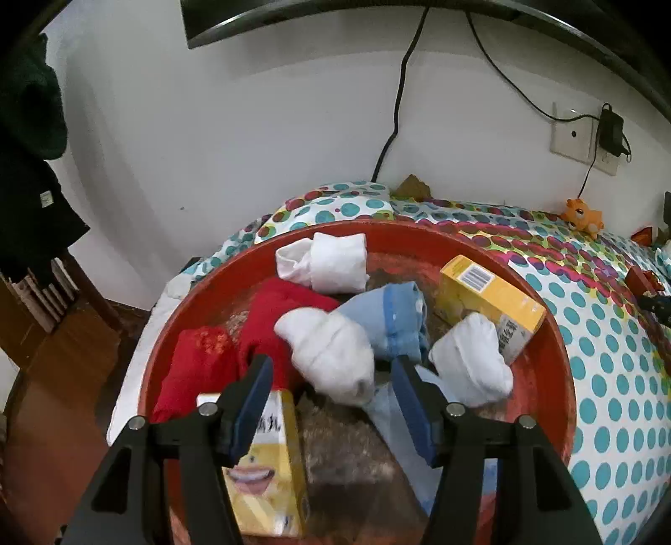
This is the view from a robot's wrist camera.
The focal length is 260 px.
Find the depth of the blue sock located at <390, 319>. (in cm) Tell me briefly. Maybe 16.3cm.
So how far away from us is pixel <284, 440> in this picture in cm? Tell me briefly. Roughly 11.0cm.
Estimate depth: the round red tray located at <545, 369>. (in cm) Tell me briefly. It's about 13.7cm away.
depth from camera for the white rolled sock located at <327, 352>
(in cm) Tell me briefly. About 13.2cm from the camera.
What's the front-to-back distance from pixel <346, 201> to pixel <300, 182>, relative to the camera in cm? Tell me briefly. 9.2cm behind.
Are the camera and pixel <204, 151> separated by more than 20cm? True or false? true
